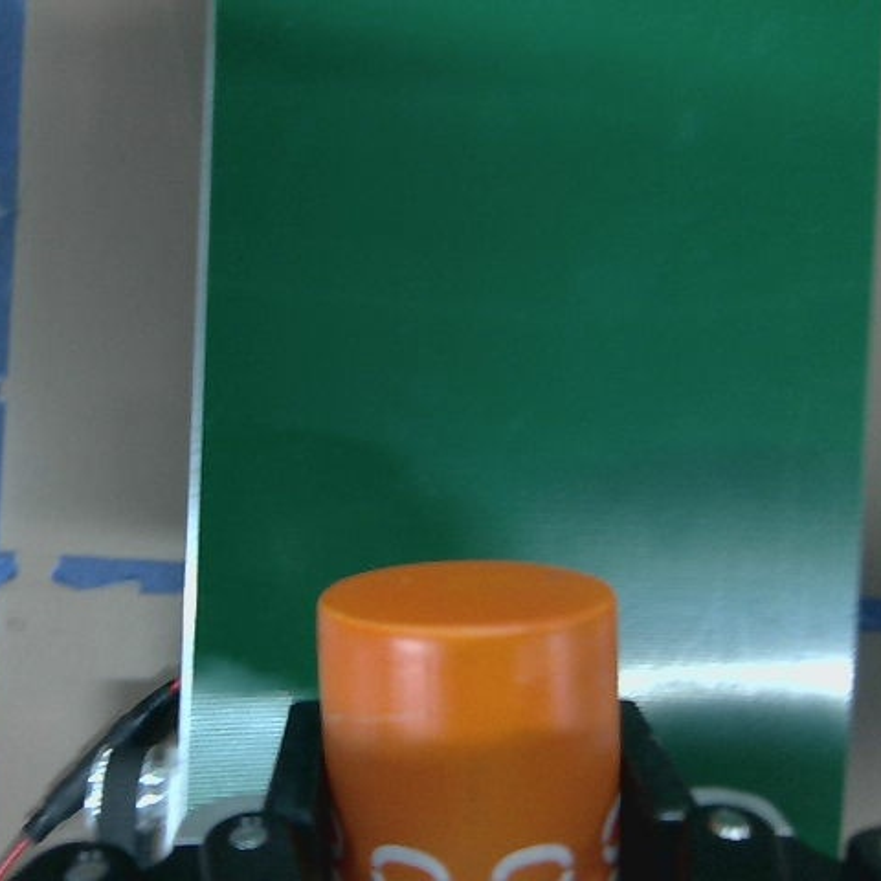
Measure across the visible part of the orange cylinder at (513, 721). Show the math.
Physical span ≈ 4.3 cm
Opposite edges: (323, 721), (617, 721)
Span in pixels = 617 - 323 = 294 px
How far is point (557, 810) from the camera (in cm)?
11.5
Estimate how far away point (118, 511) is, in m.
0.252
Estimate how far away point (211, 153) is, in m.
0.180
